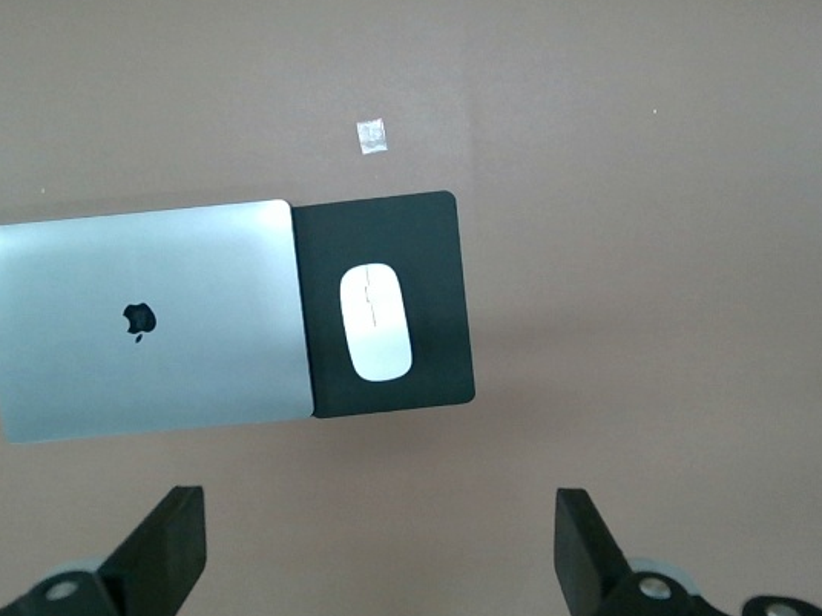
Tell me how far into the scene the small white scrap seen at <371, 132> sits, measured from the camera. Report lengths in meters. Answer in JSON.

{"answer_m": 0.549}

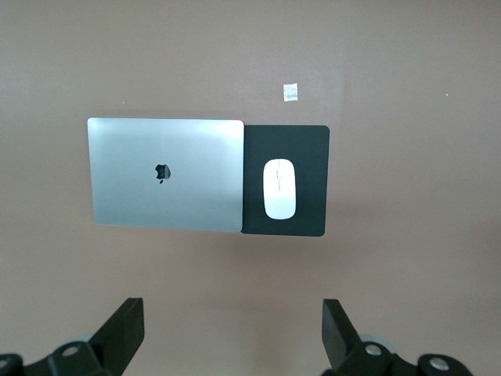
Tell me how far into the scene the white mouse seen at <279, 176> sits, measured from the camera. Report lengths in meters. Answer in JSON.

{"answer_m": 0.555}

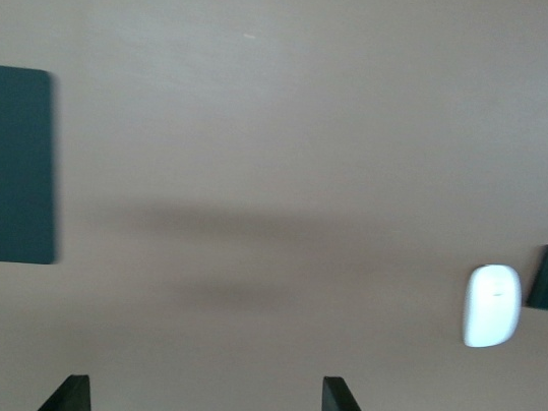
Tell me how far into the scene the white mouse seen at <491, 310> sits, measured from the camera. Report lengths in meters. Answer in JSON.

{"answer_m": 0.495}

